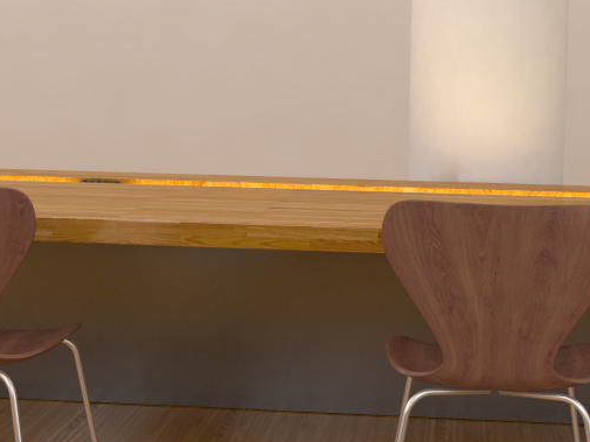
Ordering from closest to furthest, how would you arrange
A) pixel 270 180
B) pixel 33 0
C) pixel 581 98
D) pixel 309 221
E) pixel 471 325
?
1. pixel 471 325
2. pixel 309 221
3. pixel 270 180
4. pixel 581 98
5. pixel 33 0

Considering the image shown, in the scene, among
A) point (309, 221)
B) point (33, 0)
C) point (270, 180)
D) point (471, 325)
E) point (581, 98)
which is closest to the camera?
point (471, 325)

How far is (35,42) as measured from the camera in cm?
457

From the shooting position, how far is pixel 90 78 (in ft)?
15.0

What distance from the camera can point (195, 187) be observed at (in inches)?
96.6

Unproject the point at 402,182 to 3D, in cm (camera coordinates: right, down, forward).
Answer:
(27, -10, 259)

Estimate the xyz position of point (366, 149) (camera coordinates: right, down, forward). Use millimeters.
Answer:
(305, -305, 4420)

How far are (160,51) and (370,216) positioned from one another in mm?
2670

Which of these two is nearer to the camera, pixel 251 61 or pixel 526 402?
pixel 526 402

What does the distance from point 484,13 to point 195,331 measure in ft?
3.64

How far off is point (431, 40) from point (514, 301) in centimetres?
116

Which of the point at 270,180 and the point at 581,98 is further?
the point at 581,98

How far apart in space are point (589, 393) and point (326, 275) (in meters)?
0.73

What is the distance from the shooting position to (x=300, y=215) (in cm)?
203

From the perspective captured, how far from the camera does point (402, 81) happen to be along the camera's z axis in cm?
435

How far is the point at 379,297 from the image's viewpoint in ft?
8.73

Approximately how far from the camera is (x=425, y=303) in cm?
170

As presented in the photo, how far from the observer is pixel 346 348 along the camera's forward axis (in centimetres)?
269

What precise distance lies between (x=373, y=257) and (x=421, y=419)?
1.43 feet

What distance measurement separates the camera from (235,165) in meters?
4.52

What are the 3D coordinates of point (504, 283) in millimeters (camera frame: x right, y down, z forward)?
(336, 102, 1658)

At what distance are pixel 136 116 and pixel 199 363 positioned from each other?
79.6 inches
